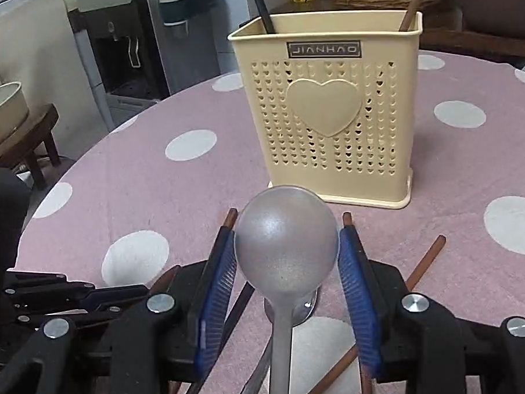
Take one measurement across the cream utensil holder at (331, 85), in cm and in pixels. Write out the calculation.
Real size ≈ 13.0 cm
Edge pixels: (248, 99), (413, 110)
Apparent size = √((413 - 248)² + (110 - 99)²) = 165 px
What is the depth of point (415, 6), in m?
0.252
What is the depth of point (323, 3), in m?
1.067
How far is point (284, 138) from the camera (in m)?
0.301
